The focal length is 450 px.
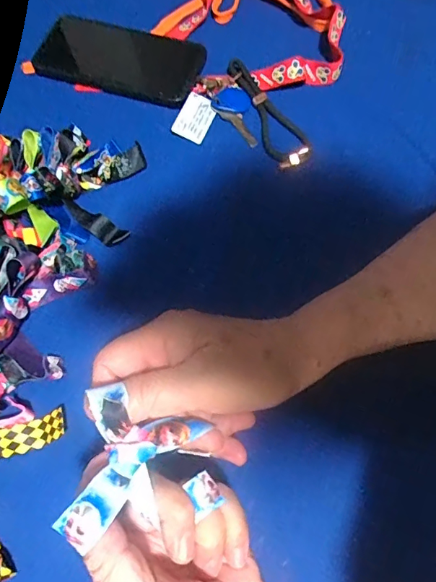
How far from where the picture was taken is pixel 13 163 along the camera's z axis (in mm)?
382

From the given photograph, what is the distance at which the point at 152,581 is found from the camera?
0.21m

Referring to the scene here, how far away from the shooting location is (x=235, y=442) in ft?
0.92

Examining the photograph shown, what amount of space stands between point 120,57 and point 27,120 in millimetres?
113

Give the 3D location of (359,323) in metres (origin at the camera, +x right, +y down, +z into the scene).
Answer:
(0.086, 0.020, 0.274)

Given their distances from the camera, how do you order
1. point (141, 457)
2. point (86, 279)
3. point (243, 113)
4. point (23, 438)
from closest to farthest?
1. point (141, 457)
2. point (23, 438)
3. point (86, 279)
4. point (243, 113)

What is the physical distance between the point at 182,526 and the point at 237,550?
0.127ft

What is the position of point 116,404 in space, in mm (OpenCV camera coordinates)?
(-53, 59, 234)

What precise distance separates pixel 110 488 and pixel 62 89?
1.271 feet

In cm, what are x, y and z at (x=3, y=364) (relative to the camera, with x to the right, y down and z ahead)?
(-15.7, 5.4, 33.0)

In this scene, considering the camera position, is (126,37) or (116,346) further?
(126,37)

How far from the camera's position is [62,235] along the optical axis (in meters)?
0.37

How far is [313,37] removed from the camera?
48.1 cm

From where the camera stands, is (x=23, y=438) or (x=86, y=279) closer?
(x=23, y=438)

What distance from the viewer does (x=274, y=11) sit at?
490mm

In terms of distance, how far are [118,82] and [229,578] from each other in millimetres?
432

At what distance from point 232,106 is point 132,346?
0.907ft

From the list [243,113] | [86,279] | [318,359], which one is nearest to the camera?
[318,359]

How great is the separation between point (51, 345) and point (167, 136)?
0.22 m

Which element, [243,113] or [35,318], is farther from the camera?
[243,113]

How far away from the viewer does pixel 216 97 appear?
0.43 meters

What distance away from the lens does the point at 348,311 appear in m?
0.27

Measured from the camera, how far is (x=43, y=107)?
44.7cm
